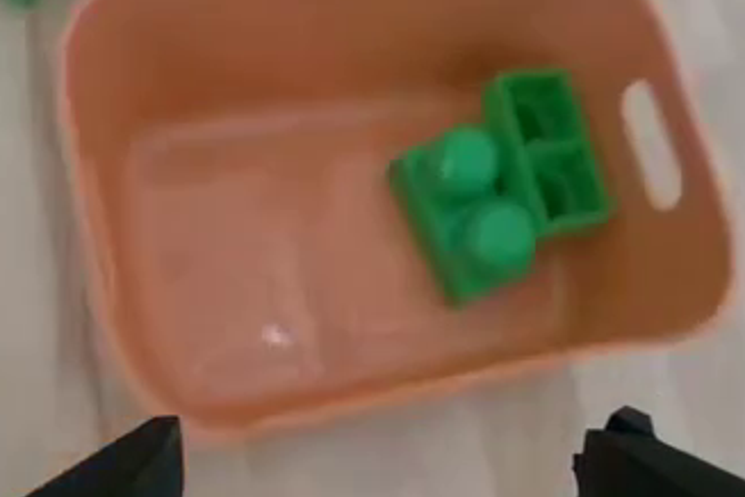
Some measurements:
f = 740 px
> is the small green block located at x=472, y=226 left or right of the orange tray located at x=260, y=71 in this picture?
Right.
> Which direction on screen, down or up, brings the small green block located at x=472, y=226 to the orange tray located at x=260, y=71?
Up.
> Is the small green block located at x=472, y=226 less than 57 millimeters in width? Answer yes or no.
Yes.
